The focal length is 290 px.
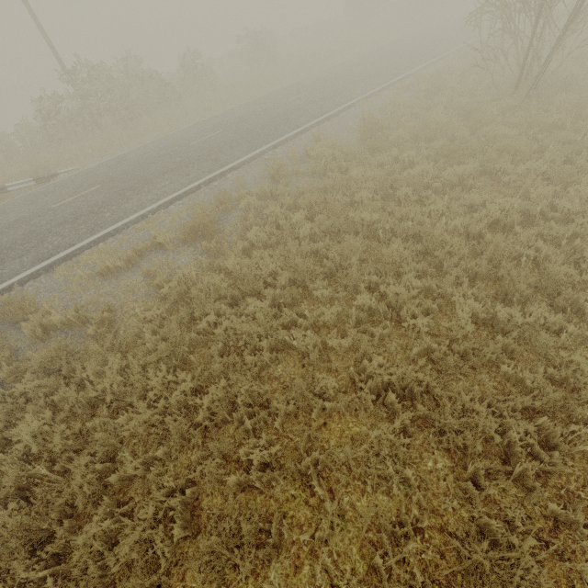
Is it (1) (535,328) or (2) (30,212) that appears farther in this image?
(2) (30,212)

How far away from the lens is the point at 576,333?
4223mm

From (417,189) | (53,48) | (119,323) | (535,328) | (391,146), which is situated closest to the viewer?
(535,328)

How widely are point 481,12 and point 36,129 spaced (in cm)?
2196

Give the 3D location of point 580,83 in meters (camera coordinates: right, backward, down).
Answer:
(10.09, -10.37, -7.44)

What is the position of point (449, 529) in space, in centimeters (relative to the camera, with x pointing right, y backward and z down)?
(164, -309, 248)

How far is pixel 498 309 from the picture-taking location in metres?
4.37

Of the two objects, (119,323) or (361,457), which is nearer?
(361,457)

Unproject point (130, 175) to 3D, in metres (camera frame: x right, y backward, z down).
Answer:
(-6.26, -11.29, -4.53)

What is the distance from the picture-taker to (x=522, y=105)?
9.84 meters

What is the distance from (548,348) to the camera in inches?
165

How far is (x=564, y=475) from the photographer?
3244 millimetres

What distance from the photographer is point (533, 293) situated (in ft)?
16.4

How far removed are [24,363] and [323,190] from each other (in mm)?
7727

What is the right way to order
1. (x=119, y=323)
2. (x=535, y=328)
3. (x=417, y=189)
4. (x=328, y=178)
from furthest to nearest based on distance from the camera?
(x=328, y=178), (x=417, y=189), (x=119, y=323), (x=535, y=328)

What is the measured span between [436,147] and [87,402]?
10606mm

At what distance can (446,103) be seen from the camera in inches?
447

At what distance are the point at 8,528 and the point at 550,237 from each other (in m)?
9.08

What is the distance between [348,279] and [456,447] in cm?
320

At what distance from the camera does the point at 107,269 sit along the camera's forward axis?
725 cm

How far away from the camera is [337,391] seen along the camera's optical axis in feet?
14.2

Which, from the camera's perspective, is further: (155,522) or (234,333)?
(234,333)

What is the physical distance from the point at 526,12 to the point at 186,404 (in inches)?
606
